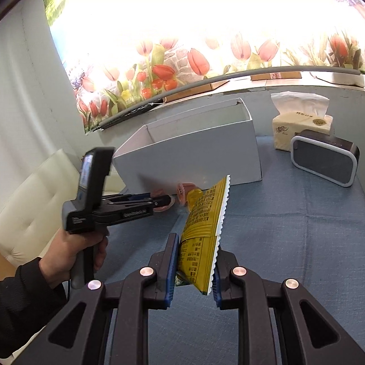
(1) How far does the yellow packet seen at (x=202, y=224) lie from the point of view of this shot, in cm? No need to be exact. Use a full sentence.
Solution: Relative to the camera, the yellow packet seen at (x=202, y=224) sits at a depth of 9 centimetres.
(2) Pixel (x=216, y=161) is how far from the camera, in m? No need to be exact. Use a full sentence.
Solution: From the viewpoint of this photo, pixel (x=216, y=161) is 0.29 metres away.
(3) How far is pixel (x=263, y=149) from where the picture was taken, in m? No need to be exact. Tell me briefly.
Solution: The z-distance from the camera to pixel (x=263, y=149) is 0.38 metres.
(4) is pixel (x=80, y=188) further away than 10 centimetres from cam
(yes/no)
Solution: Yes.
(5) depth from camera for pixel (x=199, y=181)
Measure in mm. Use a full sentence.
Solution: From the viewpoint of this photo, pixel (x=199, y=181) is 325 millimetres away.
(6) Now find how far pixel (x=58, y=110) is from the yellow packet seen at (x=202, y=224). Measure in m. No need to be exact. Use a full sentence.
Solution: The yellow packet seen at (x=202, y=224) and pixel (x=58, y=110) are 1.47 metres apart.
